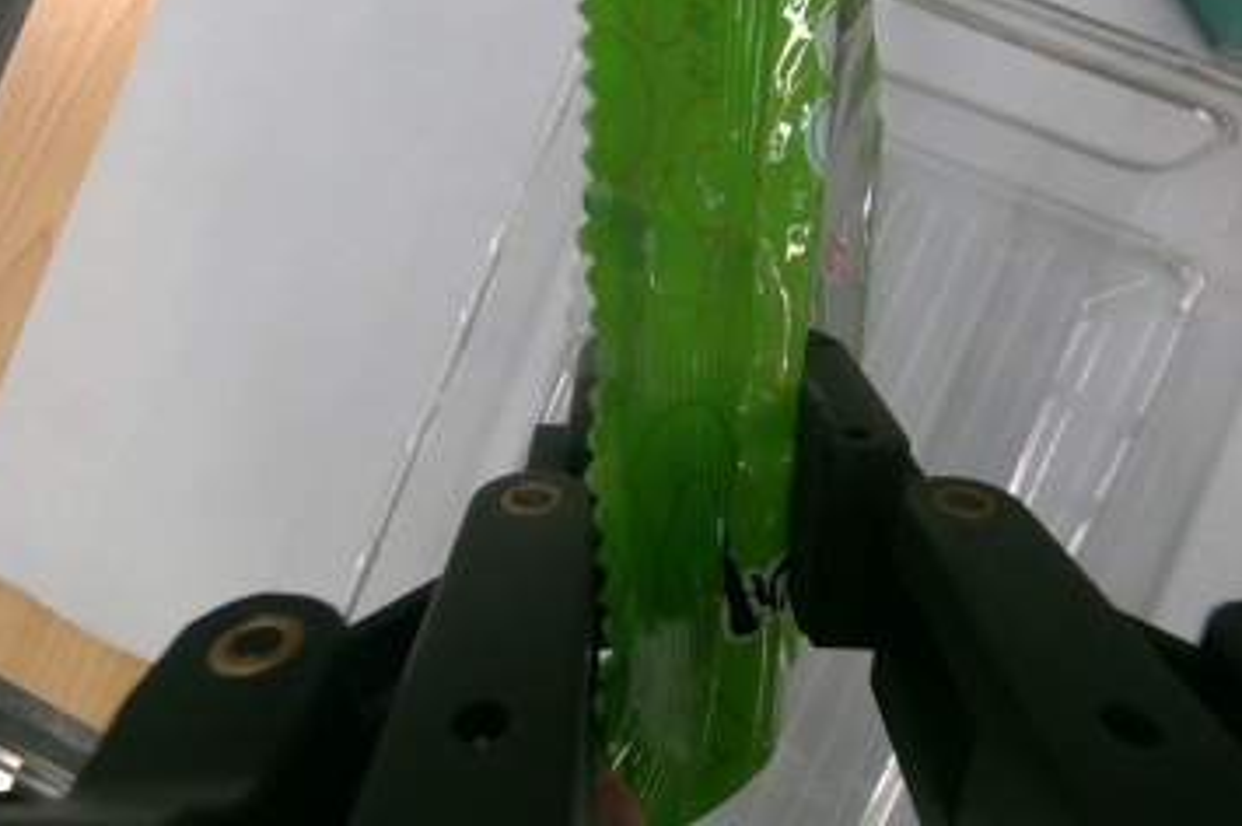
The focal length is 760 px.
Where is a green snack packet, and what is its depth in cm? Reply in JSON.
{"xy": [708, 71], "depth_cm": 8.3}
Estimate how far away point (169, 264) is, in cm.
23.3
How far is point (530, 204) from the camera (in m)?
0.220
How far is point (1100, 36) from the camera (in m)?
0.205
